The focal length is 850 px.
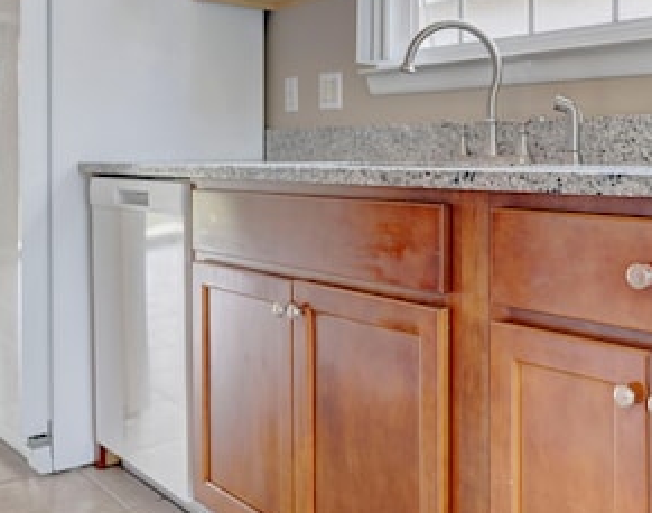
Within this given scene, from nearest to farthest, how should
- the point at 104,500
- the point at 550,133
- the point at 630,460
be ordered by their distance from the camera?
the point at 630,460 → the point at 550,133 → the point at 104,500

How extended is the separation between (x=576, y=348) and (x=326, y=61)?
66.0 inches

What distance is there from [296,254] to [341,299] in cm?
16

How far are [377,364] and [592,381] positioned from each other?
0.44 m

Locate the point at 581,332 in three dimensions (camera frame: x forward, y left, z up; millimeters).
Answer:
(1136, -343, -101)

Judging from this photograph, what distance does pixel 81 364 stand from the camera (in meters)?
2.56

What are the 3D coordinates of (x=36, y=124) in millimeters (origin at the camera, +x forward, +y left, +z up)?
(2442, 825, 381)

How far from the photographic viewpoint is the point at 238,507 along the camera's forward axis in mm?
1882

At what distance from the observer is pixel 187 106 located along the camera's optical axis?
8.87 feet

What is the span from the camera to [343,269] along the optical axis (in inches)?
60.1

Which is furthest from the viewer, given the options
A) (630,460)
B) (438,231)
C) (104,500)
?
(104,500)

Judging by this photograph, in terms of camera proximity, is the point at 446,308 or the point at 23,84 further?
the point at 23,84

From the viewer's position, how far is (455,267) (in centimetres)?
131

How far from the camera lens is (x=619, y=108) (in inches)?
69.6

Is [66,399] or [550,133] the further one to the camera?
[66,399]

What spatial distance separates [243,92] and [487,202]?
1.72m

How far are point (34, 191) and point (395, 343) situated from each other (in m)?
1.43

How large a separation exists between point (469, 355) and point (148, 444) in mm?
1242

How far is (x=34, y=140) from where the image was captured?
2.44 metres

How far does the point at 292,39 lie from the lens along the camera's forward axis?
9.02 ft

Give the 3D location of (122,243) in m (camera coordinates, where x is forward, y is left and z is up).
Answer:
(2.37, 0.56, 0.04)

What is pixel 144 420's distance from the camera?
7.52 feet

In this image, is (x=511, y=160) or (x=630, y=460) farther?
(x=511, y=160)
